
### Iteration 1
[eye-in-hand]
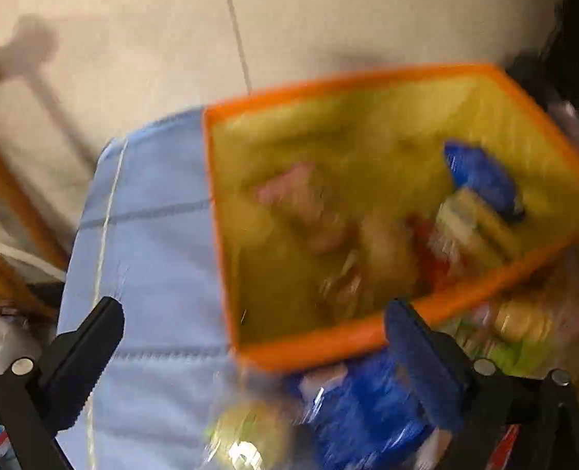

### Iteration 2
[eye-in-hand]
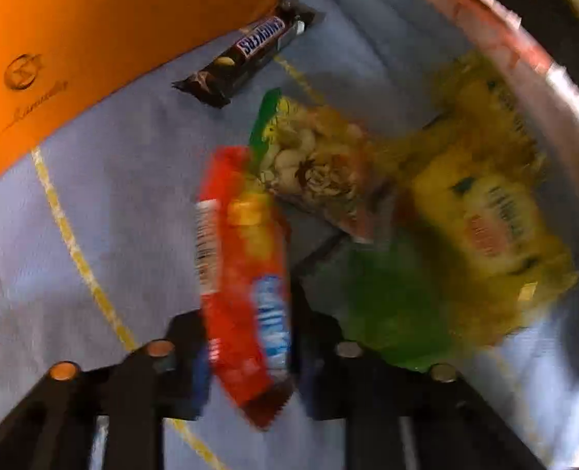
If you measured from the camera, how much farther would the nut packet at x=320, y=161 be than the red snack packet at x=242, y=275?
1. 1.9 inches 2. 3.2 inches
1
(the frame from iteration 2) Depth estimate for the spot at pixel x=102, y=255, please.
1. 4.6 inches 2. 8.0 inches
1
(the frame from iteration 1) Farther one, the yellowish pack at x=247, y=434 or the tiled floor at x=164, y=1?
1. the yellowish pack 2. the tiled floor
2
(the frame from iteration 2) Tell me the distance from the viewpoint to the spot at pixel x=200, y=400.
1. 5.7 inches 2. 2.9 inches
2
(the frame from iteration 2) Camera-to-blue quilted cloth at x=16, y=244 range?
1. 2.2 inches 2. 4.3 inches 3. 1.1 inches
2
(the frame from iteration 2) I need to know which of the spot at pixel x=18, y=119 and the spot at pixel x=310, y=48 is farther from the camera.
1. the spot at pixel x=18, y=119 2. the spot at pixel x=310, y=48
2
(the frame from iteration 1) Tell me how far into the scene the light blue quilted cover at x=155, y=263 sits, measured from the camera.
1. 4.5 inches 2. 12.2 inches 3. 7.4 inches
2
